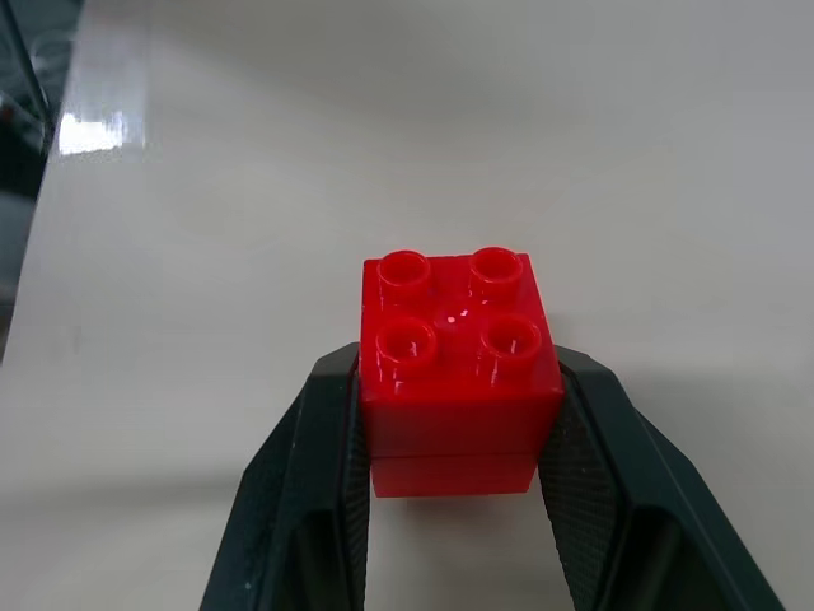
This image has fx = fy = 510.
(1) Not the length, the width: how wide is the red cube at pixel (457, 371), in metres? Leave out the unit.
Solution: 0.029
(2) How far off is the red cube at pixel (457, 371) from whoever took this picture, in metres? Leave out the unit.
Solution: 0.074
